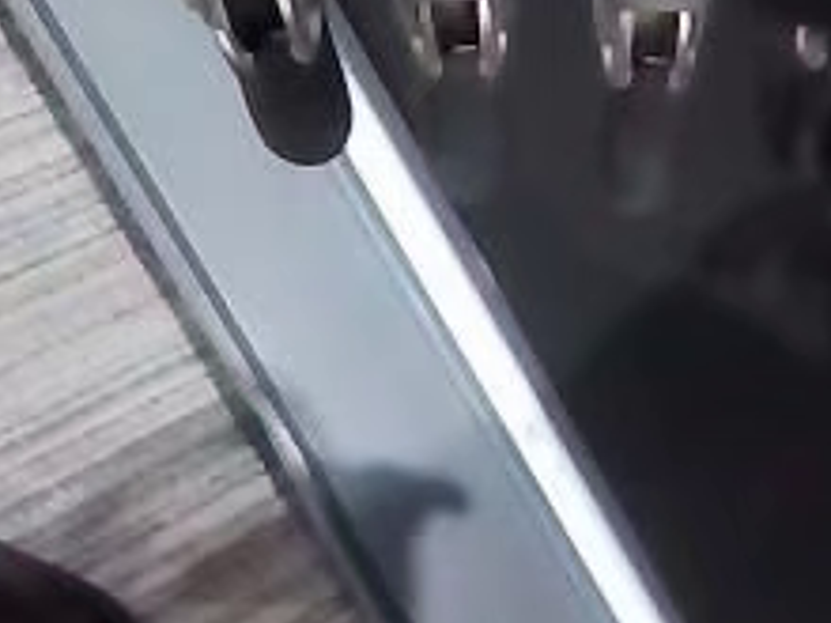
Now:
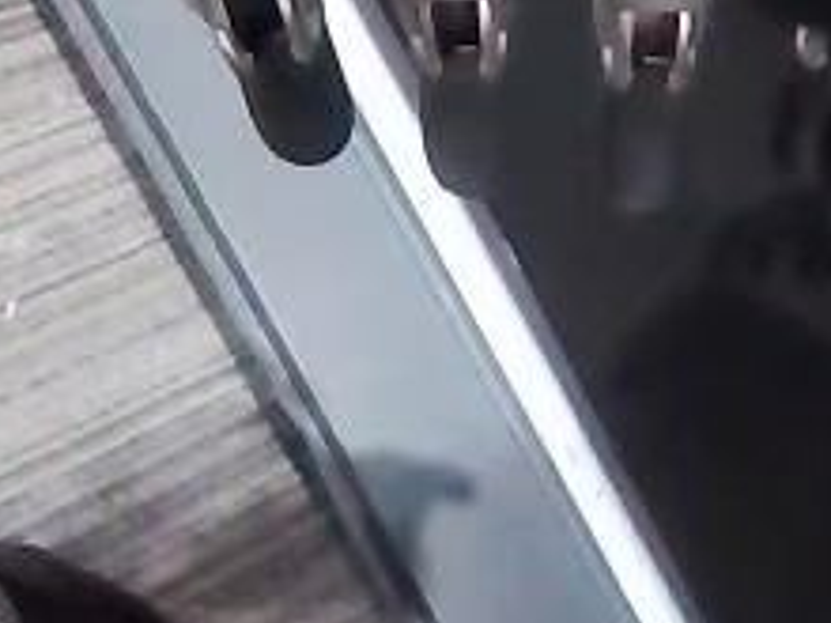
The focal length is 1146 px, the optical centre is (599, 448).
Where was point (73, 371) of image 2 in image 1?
[30, 363]
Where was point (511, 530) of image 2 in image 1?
[472, 508]
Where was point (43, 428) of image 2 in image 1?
[0, 421]
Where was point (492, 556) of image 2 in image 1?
[454, 535]
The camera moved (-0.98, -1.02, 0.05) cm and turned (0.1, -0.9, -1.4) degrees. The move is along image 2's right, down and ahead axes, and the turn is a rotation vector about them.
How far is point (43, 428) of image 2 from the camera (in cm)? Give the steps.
Same point in image 1: (0, 421)
Lens distortion: small
Without the rotation = (0, 421) rotated by (-0.1, 0.9, 1.4) degrees = (24, 409)
Shift in x = 24 − 43 = -19 px
Pixels from centre = 24 − 599 = -575 px
Depth = (focal length × move right − pixels from centre × move ahead) ÷ shift = (1146 × (-0.98) − (-575) × 0.05) ÷ (-19) = (-1123.08 − (-28.75)) ÷ (-19) = -1094.33 ÷ (-19) = 57.6 cm
